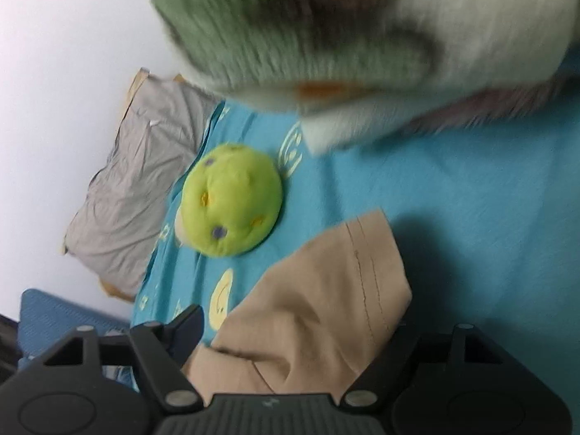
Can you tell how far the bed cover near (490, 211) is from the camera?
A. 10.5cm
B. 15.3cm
A

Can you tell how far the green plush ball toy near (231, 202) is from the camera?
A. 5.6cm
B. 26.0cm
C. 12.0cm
B

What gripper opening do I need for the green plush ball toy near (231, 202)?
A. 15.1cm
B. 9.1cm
B

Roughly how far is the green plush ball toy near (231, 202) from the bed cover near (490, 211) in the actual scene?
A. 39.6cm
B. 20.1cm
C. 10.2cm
B

